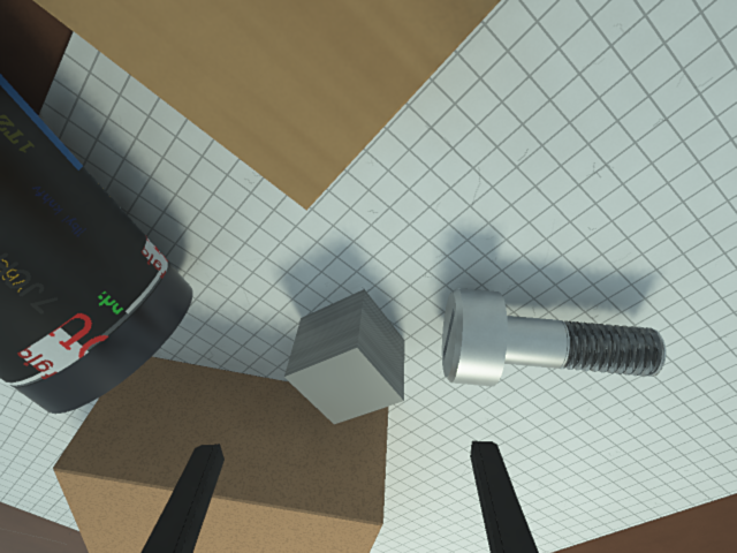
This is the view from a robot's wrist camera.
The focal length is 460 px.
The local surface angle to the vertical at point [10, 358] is 85°.
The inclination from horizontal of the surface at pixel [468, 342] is 37°.
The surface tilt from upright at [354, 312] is 0°.
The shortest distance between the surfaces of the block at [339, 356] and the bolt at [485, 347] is 1.7 cm.
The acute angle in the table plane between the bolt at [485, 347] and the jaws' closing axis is 5°.
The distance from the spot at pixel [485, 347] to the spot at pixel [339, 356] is 5.4 cm.
